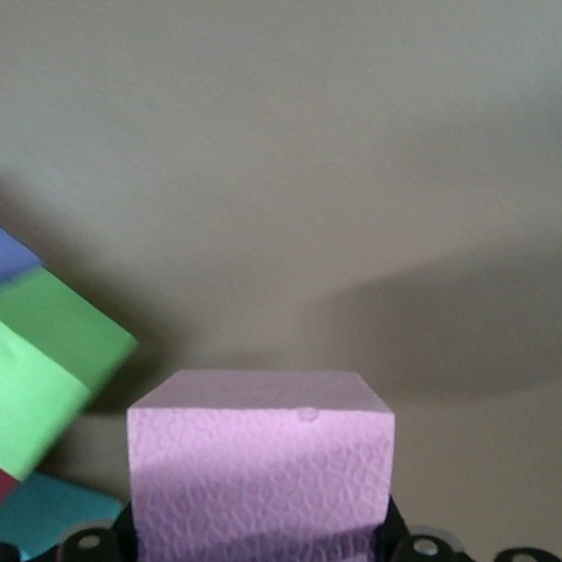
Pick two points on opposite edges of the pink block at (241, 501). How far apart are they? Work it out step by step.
Physical size ≈ 5.7 cm
Endpoints: (133, 501), (387, 501)
Size in the image = 387 - 133 = 254 px
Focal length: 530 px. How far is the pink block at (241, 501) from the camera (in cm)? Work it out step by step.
Distance = focal length * physical size / size in the image = 530 * 5.7 / 254 = 11.9 cm
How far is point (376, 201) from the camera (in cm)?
25.0
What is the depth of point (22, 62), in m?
0.24
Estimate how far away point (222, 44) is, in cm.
23.5
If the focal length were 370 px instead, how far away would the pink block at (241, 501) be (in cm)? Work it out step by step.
Distance = focal length * physical size / size in the image = 370 * 5.7 / 254 = 8.3 cm
